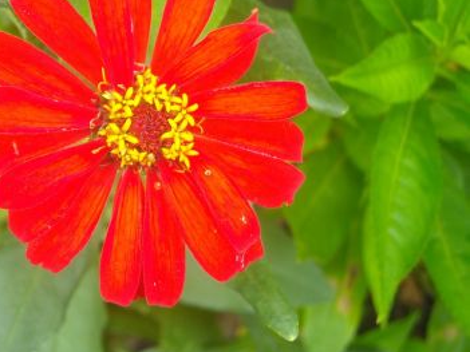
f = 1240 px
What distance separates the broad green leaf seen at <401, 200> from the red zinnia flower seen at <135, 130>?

roughly 5.9 centimetres

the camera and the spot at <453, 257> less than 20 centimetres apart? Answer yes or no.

no

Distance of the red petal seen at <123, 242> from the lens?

roughly 22.7 centimetres

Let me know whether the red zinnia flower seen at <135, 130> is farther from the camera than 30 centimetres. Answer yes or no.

no

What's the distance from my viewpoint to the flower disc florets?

roughly 23.7 centimetres

